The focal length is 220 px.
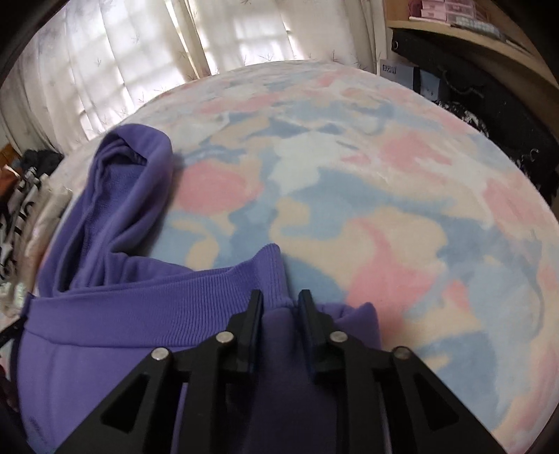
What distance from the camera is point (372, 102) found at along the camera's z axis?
286 mm

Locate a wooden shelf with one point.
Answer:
[472, 39]

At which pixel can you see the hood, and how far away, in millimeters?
[115,184], 228 millimeters

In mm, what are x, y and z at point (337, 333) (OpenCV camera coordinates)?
(24, 37, 80)

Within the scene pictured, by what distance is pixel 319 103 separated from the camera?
0.30 meters

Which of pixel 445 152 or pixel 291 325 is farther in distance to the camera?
pixel 445 152

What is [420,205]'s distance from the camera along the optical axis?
15.3 centimetres

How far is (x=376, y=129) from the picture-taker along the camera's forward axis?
9.09 inches

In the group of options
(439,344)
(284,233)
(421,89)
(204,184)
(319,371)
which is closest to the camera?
(319,371)

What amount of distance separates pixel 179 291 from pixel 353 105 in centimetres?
35.2

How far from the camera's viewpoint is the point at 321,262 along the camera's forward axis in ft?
0.46

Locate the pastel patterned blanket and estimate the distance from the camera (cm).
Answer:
[384, 209], 15.6 cm

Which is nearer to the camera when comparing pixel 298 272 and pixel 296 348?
pixel 296 348

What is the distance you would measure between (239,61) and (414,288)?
3.696 ft

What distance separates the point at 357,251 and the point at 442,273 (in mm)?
66

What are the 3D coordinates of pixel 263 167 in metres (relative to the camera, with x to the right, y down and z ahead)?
(-0.015, -0.076, 0.209)

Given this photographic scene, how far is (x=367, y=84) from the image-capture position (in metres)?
0.35

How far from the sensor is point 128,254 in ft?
0.55

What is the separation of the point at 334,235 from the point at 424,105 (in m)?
0.37

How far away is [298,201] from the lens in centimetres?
17.5
